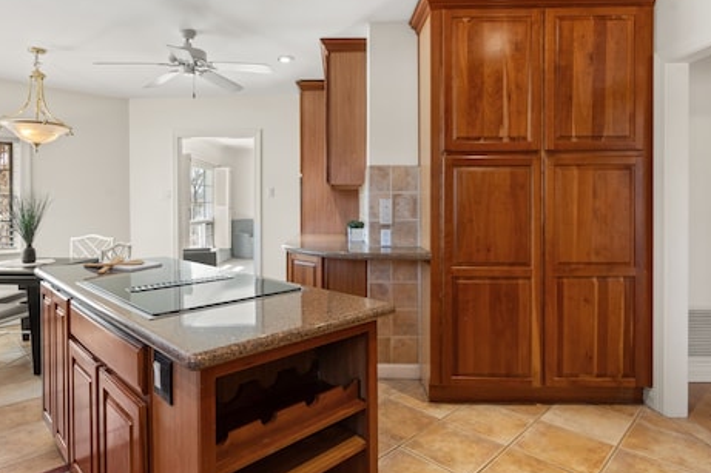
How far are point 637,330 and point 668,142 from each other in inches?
43.2

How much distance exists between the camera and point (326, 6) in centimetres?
275

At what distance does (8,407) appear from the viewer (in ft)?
8.47

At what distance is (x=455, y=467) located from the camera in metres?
2.12

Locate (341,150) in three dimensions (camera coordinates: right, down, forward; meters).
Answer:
(-0.12, -0.70, 3.45)

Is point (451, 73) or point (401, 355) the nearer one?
point (451, 73)

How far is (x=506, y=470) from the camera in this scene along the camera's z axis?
6.93 feet

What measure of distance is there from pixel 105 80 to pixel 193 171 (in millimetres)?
3139

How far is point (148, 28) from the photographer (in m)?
3.00

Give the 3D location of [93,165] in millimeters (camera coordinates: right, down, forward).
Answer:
(-3057, -830, 4830)

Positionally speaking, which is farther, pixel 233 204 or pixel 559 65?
pixel 233 204

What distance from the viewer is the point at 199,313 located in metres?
1.29

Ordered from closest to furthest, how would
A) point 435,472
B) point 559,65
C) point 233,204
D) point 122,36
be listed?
point 435,472
point 559,65
point 122,36
point 233,204

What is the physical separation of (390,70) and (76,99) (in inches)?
150

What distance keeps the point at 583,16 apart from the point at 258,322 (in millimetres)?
2589

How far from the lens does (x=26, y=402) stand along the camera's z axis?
2650 mm

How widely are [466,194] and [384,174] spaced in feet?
2.05

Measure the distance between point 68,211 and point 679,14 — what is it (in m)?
5.57

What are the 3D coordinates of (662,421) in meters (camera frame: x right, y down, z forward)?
(1.69, 1.02, 2.62)

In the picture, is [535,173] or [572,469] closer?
[572,469]

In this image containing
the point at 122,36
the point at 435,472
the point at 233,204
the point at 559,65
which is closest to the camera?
the point at 435,472

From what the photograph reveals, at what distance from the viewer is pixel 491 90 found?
8.51 feet

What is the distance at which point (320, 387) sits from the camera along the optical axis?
1494 mm
